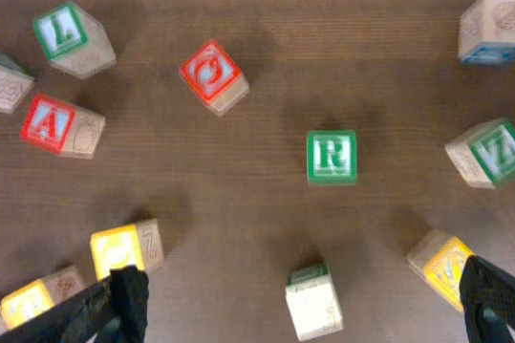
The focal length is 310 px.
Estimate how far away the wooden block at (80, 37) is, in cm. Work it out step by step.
Actual span ≈ 4.2 cm
Opposite edges: (46, 54), (102, 27)
Span in the image = √((102 − 46)² + (54 − 27)²) = 62 px
Depth = focal length × actual span ÷ span in the image = 310 × 4.2 ÷ 62 = 21.0 cm
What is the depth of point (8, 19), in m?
0.238
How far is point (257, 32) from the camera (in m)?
0.231
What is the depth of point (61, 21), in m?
0.204
